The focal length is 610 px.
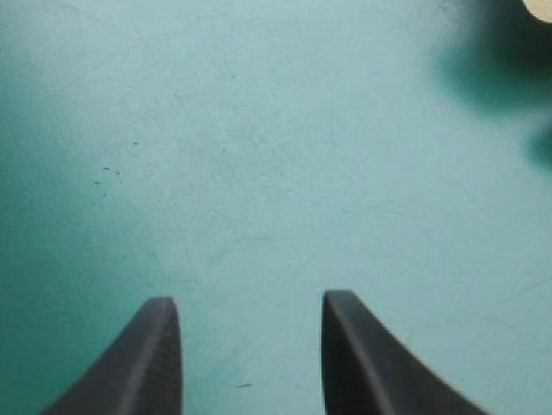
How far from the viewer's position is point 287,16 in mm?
527

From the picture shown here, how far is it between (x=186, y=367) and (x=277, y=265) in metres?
0.088

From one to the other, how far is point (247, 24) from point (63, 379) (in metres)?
0.319

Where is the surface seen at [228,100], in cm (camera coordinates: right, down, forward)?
(-3.8, -8.6, 48.4)

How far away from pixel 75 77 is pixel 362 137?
0.240m

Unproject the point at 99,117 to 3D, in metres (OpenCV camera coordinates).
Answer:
(-0.140, -0.072, 0.478)

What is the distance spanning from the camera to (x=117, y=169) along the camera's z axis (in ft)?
1.491

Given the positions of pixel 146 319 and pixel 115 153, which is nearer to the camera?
pixel 146 319

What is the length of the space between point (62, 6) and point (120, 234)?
241 mm

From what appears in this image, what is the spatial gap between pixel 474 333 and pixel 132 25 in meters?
0.367

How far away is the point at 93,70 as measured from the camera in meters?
0.501

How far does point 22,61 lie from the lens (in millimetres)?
507

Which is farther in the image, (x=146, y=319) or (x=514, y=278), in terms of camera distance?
(x=514, y=278)

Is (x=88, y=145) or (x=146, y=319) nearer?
(x=146, y=319)

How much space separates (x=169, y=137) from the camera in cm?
46.8

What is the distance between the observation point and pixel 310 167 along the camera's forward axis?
45.4cm

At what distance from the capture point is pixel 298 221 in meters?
0.432

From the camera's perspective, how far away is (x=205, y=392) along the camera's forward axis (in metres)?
0.377

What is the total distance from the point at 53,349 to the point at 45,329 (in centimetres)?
1.5

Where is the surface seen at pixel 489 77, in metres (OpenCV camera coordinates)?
(0.167, -0.103, 0.490)

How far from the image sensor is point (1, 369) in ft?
1.262
